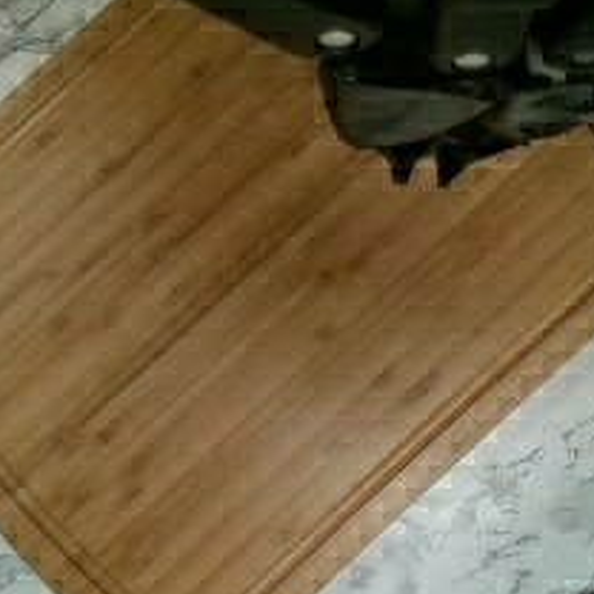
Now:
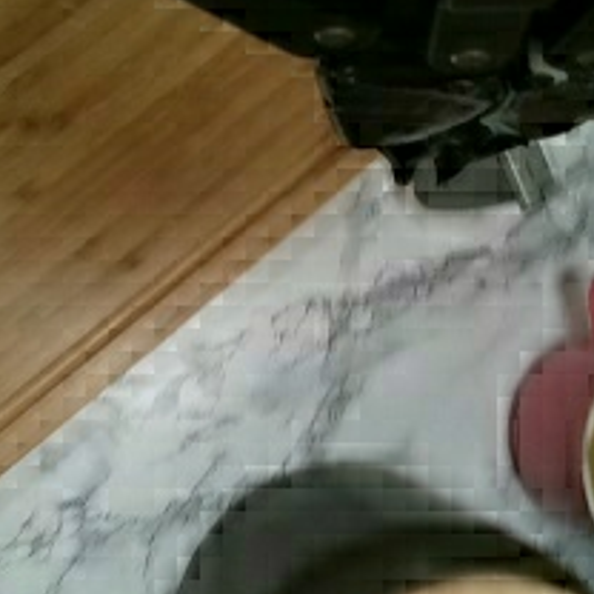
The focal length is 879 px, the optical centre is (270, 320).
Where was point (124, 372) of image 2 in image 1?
[428, 487]
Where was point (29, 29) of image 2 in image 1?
[322, 192]
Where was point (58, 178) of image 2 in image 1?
[353, 318]
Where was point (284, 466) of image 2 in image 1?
[593, 581]
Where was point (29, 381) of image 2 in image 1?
[338, 503]
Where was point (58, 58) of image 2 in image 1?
[348, 213]
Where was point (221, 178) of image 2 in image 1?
[503, 305]
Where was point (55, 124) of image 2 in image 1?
[348, 270]
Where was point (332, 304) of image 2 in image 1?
out of view
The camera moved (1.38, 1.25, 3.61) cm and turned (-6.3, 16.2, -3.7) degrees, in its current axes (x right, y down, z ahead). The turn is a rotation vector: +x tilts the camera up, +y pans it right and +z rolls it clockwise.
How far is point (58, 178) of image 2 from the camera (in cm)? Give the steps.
Same point in image 1: (353, 318)
Lens distortion: small
With the camera's turn undone = (353, 318) rotated by (6.3, -16.2, 3.7) degrees = (105, 217)
Disparity in x = 105 − 58 = 47 px
Pixels from centre = 105 − 270 = -165 px
Depth = (focal length × move right − pixels from centre × move ahead) ÷ disparity = (879 × 1.38 − (-165) × 3.61) ÷ 47 = (1213.02 − (-595.65)) ÷ 47 = 1808.67 ÷ 47 = 38.5 cm
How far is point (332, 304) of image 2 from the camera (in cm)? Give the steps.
Same point in image 1: out of view, so can't triangulate
Depth by eye ≈ 42.7 cm
